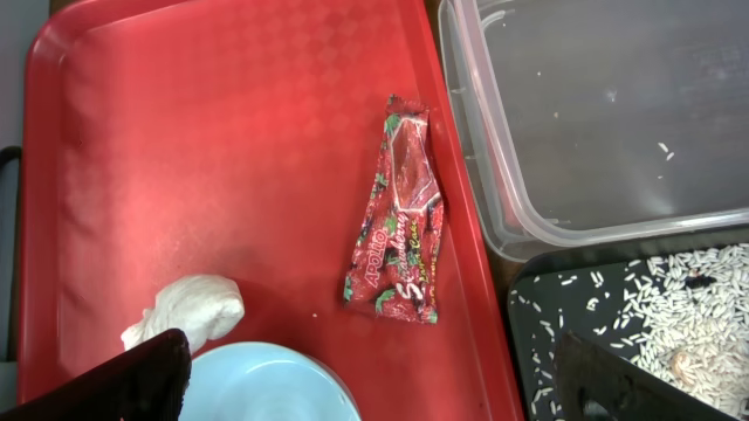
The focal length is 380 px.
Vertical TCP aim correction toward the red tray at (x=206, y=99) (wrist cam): up
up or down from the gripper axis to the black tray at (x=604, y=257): down
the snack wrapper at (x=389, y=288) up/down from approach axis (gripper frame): 6.4cm down
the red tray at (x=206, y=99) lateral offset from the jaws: 12.0cm to the left
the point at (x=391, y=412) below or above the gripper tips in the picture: below
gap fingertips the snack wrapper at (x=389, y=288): 12.9cm
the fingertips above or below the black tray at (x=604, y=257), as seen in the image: below
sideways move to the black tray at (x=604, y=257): 13.1cm to the right
